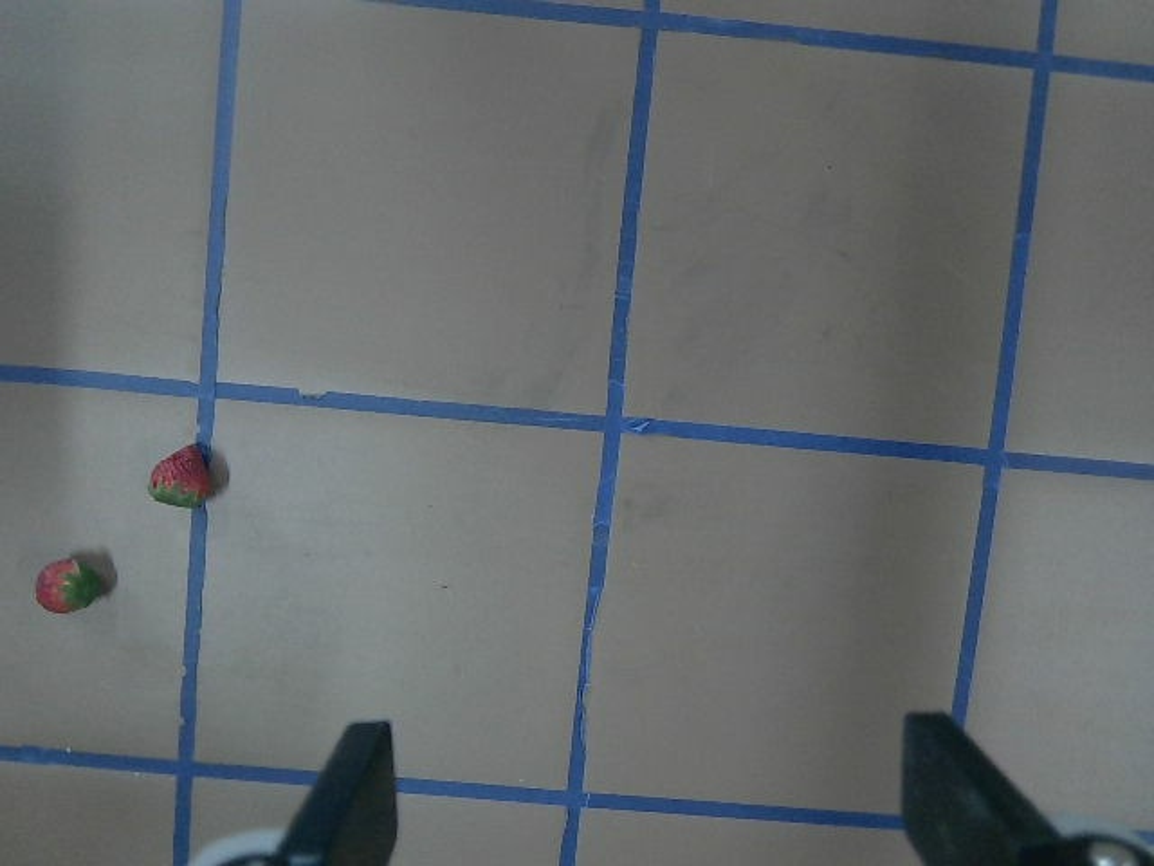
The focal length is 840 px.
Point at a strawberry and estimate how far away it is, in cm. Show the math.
Position in the image: (177, 482)
Endpoints: (168, 457), (193, 507)
Size in pixels = sqrt((193 - 168)^2 + (507 - 457)^2) = 56 px
Actual size ≈ 3.2 cm
Depth = focal length * actual size / size in pixels = 840 * 3.2 / 56 = 48.0 cm
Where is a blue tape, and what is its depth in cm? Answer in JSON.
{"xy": [967, 681], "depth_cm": 52.4}
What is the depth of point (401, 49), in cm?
48.4
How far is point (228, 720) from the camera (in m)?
0.514
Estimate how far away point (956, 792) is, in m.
0.125
